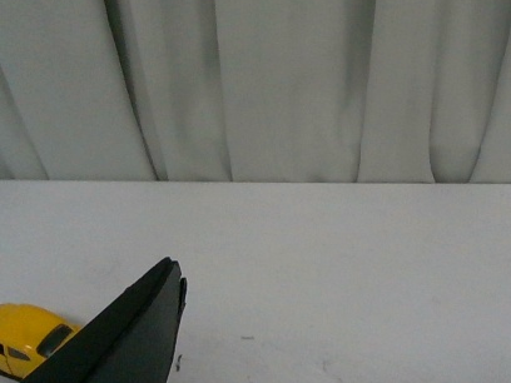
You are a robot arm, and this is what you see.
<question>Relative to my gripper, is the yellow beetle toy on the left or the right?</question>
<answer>left</answer>
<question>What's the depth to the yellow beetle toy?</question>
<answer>35.6 centimetres</answer>
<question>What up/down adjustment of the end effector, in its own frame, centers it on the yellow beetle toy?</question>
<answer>down 22.6 centimetres</answer>
